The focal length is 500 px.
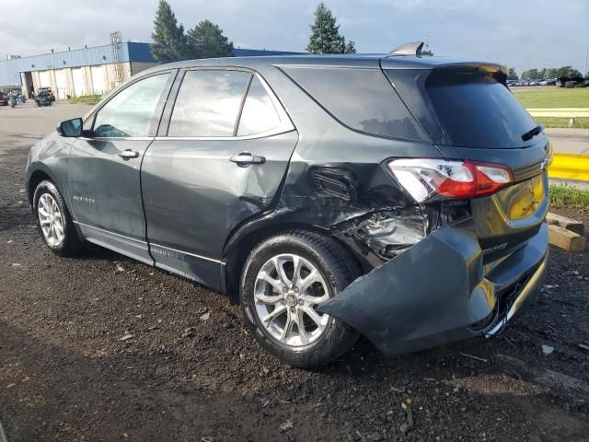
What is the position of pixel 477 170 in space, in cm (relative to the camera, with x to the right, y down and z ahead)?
(91, -25, 246)

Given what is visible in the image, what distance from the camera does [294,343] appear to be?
3.01 meters

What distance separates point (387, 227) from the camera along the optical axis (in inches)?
102

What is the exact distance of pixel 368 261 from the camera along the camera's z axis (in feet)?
8.76

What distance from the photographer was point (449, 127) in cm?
255

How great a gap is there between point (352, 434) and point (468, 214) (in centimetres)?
124

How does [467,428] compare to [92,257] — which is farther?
[92,257]

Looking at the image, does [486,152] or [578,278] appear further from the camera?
[578,278]

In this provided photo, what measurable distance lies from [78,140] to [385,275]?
319 cm

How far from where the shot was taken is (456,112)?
264 cm

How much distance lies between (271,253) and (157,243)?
1.17m

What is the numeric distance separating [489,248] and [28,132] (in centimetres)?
2209

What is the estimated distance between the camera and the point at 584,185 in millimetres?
7703

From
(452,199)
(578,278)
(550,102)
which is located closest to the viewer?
(452,199)

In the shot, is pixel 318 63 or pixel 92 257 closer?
pixel 318 63

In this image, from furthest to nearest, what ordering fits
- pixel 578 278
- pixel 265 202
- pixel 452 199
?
pixel 578 278
pixel 265 202
pixel 452 199

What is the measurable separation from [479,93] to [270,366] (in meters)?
2.06

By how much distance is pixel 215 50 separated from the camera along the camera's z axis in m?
78.0

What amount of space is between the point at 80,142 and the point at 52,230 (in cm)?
112

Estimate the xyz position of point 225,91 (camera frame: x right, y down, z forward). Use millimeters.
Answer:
(-476, -885, 3389)

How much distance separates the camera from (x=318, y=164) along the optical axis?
2.78 metres

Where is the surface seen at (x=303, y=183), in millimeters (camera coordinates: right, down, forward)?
(50, -213, 2830)

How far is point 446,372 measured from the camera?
298 cm
